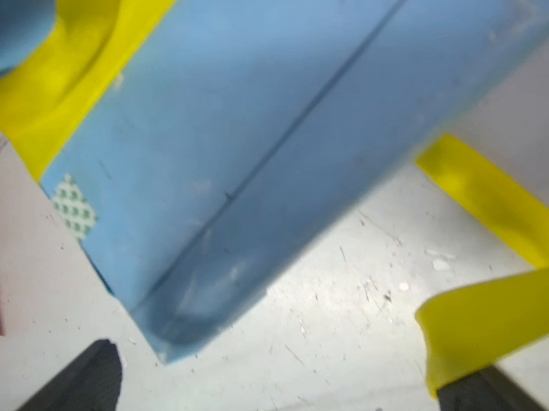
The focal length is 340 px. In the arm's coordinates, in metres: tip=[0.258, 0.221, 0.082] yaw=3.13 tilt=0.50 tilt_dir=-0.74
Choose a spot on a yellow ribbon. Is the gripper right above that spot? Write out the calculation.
Yellow ribbon: pixel (38, 102)
Going straight down, the gripper lands at: (333, 254)
Gap right in the picture ≈ -0.079 m
Gap up in the picture ≈ 0.066 m
Picture right, in the arm's axes = (cos(yaw), sin(yaw)) = (cos(3.13), sin(3.13)) = (-1.000, 0.012)
Picture up, in the arm's axes = (-sin(yaw), cos(yaw)) = (-0.012, -1.000)
Move = gap right × picture right + gap up × picture up = -0.079 × (-1.000, 0.012) + 0.066 × (-0.012, -1.000) = (0.078, -0.067) m
Goal = tip + move = (0.258, 0.221) + (0.078, -0.067) = (0.336, 0.154) m
Length of the move = √(0.078² + (-0.067)²) = 0.103 m
Lined up (within 0.02 m)? 0.103 ≥ 0.02, so no
